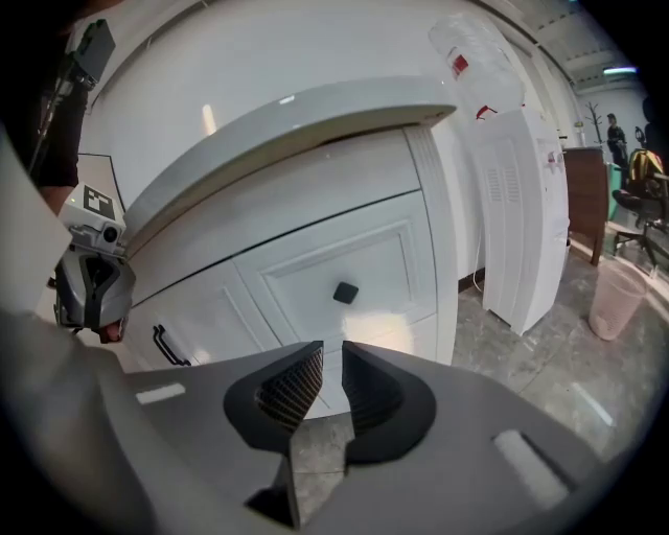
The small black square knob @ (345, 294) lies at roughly 9 in from the camera.
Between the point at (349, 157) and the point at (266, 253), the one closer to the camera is the point at (349, 157).
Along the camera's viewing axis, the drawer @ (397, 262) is 9 in out.
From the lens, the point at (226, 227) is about 8 in away.
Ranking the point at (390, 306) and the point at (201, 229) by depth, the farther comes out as the point at (390, 306).
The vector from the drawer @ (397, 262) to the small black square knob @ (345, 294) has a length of 4 in.
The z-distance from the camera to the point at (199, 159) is 5 in.
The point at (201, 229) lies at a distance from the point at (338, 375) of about 15 in.
